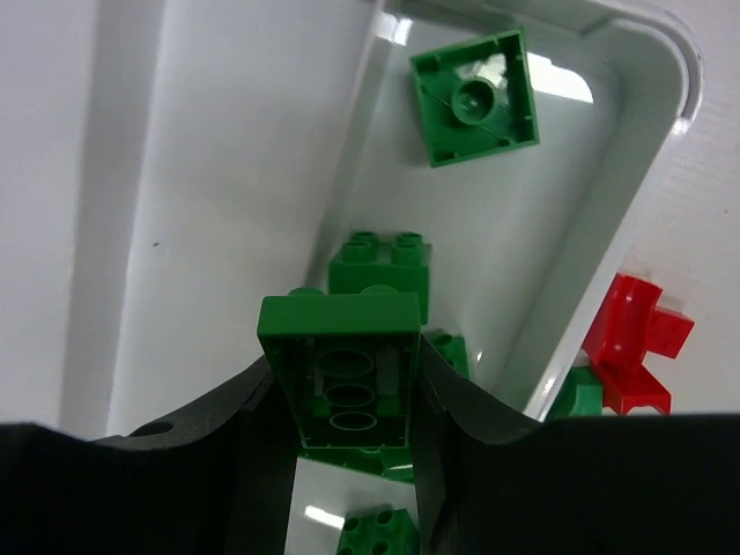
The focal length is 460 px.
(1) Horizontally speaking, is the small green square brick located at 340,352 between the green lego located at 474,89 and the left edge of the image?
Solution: Yes
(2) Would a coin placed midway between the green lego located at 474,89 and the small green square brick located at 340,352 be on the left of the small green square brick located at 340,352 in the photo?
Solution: No
